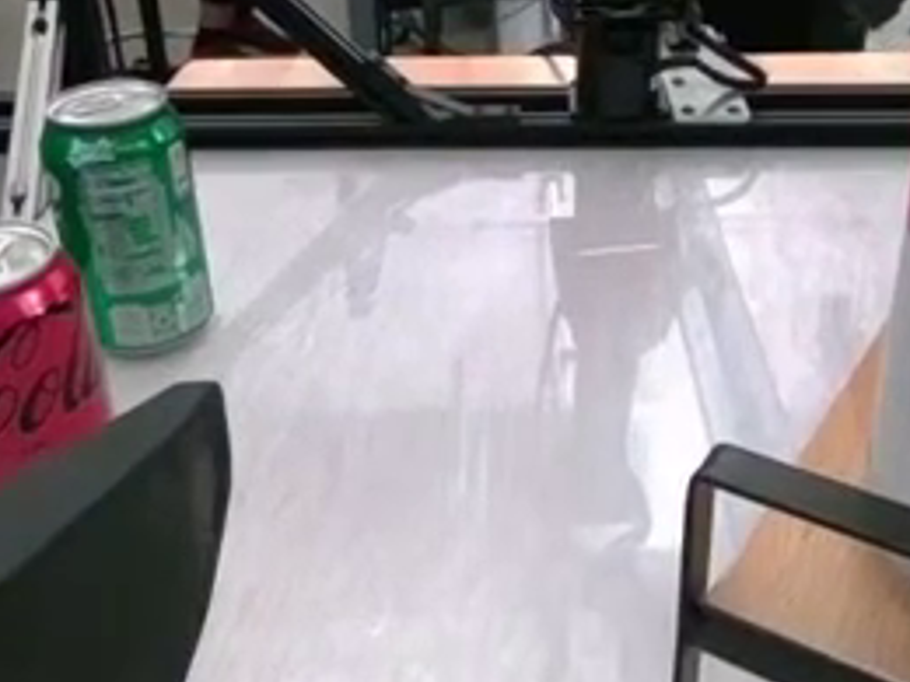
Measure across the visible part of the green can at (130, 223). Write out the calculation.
Actual size ≈ 13.3 cm
Opposite edges: (98, 86), (160, 352)
Size in pixels = √((160 − 98)² + (352 − 86)²) = 273 px
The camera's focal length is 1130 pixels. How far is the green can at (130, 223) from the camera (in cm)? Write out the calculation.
Depth = focal length × actual size / size in pixels = 1130 × 13.3 / 273 = 55.1 cm
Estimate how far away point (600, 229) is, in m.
0.692
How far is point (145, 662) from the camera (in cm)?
8.7
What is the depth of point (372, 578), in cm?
44.1
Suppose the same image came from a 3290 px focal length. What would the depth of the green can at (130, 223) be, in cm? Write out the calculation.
Depth = focal length × actual size / size in pixels = 3290 × 13.3 / 273 = 160.3 cm
